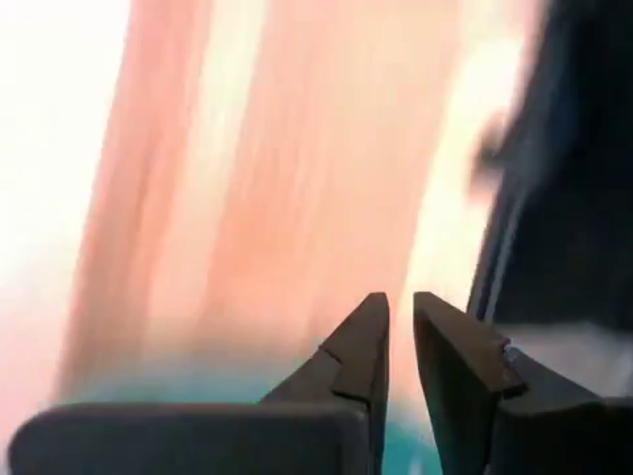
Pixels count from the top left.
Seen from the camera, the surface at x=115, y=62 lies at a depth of 0.16 meters.
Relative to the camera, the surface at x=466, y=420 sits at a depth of 0.07 meters.
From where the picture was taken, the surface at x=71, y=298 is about 0.17 meters away.
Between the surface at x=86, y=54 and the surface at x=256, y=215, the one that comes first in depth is the surface at x=86, y=54.
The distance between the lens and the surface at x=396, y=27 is 0.19 meters.
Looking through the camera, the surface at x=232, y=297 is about 0.19 meters away.
